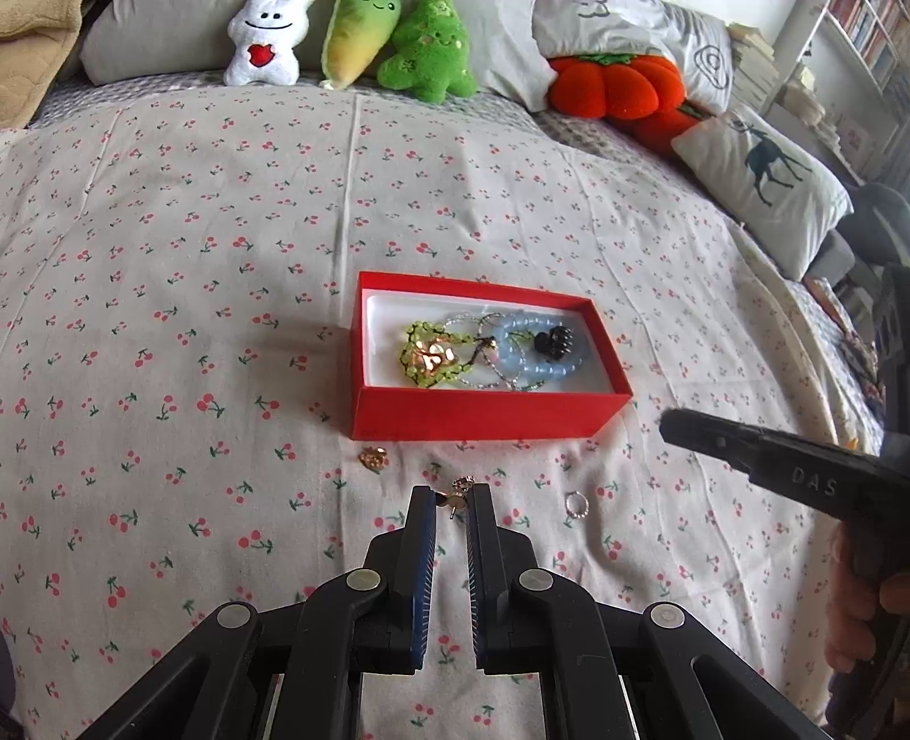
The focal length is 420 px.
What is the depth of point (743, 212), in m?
0.655
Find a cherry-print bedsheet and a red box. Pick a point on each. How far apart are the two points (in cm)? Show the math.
Cherry-print bedsheet: at (187, 242), depth ≈ 28.7 cm
Red box: at (384, 414), depth ≈ 23.6 cm
Gap in the image plane ≈ 22.9 cm
Depth gap = 28.7 - 23.6 = 5.1 cm
Total distance = sqrt(gap in the image plane^2 + depth gap^2) = sqrt(22.9^2 + 5.1^2) = 23.5 cm
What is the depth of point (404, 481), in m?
0.253
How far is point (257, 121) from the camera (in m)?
0.363
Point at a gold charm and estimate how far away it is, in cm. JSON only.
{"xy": [374, 458], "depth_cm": 25.4}
